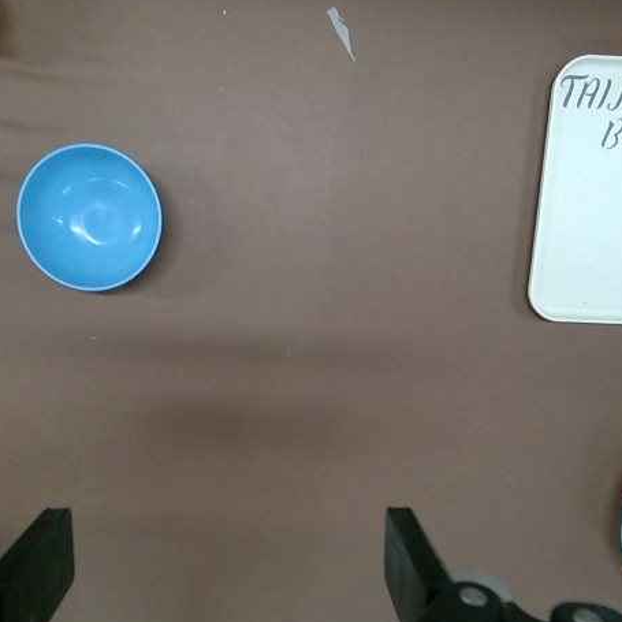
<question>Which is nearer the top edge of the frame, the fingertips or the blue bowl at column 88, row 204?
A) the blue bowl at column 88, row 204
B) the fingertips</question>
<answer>A</answer>
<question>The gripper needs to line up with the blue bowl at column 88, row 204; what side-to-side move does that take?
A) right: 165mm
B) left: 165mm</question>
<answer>B</answer>
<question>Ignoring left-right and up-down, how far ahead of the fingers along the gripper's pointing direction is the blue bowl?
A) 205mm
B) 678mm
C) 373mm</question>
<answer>C</answer>
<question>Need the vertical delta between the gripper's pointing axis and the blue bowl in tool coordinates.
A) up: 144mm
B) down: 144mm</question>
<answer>A</answer>
